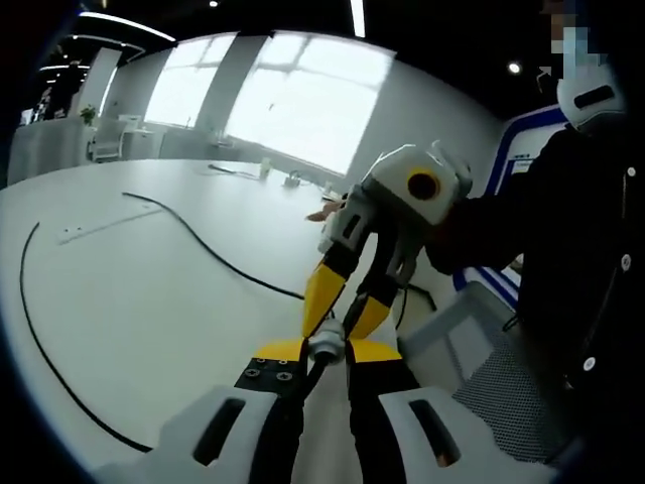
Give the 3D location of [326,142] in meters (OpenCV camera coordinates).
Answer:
(-0.001, -1.201, 2.350)

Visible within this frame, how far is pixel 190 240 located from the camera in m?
0.352

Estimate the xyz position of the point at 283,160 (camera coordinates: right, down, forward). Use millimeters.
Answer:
(-525, -1021, 2468)

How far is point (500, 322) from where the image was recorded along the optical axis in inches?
7.56

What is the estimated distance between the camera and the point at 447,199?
0.494 feet

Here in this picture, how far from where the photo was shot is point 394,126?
2062mm

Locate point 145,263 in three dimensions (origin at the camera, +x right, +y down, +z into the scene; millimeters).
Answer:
(-277, 31, 238)

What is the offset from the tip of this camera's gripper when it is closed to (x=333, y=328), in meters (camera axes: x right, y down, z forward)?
(0.001, -0.005, 0.011)

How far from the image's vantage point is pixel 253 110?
7.944 ft

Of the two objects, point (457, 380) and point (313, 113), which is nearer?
point (457, 380)

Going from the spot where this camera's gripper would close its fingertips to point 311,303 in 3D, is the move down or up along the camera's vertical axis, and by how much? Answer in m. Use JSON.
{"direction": "up", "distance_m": 0.020}

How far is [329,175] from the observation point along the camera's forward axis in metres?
2.414

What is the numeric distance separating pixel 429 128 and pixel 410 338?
2.440 metres

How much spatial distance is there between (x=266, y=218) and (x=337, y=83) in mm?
2424

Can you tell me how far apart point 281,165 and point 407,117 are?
1.634 meters

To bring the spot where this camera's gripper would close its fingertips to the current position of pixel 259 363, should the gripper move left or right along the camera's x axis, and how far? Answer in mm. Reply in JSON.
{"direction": "left", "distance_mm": 32}

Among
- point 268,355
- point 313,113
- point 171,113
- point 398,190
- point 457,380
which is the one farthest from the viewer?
point 171,113

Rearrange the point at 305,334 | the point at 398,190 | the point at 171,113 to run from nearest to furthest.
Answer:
the point at 305,334, the point at 398,190, the point at 171,113

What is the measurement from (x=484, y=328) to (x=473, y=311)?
1.59 inches

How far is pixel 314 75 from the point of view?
2.110 meters

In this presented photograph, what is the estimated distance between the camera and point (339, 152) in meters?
2.348

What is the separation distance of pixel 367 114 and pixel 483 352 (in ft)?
8.431

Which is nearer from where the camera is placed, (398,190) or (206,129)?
(398,190)

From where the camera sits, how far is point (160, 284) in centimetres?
22.3

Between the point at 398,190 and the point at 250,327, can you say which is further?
the point at 250,327

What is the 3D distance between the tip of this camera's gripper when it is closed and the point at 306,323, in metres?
0.022

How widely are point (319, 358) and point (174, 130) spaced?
3.182 m
